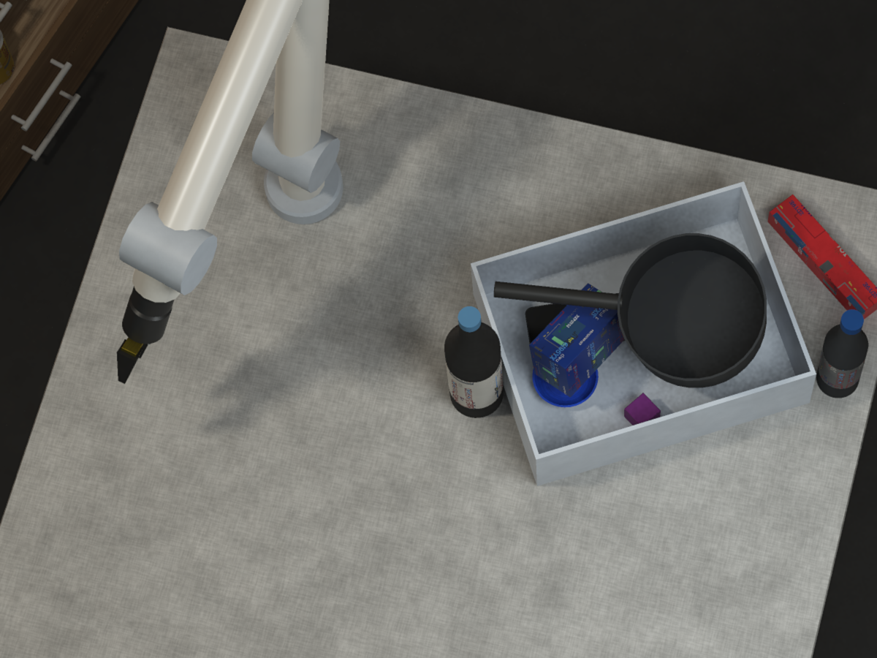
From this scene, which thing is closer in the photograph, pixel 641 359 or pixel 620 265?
pixel 641 359

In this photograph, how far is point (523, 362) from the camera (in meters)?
4.084

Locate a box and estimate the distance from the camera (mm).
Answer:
[575, 345], 3944 mm

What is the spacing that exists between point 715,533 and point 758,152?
3.984 ft

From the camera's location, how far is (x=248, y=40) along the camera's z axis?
3625 mm

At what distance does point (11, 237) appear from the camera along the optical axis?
5.041 m

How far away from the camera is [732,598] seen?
3954 millimetres

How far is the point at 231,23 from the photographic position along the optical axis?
16.955 feet

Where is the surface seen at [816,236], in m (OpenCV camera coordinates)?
(0.535, -0.131, 4.093)

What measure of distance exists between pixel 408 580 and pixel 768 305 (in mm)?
645

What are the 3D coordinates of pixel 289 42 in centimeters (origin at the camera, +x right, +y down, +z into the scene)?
(-19.6, -37.8, 380.7)

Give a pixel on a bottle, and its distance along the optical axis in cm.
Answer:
[843,356], 390.6 cm

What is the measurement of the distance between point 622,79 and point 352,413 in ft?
4.094

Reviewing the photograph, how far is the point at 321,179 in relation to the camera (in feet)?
13.383

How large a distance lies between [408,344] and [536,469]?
29.0 centimetres

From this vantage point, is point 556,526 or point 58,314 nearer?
point 556,526

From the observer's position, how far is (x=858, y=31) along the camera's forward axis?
510.7 cm

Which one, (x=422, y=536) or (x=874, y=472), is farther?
(x=874, y=472)

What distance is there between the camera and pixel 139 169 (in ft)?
13.839
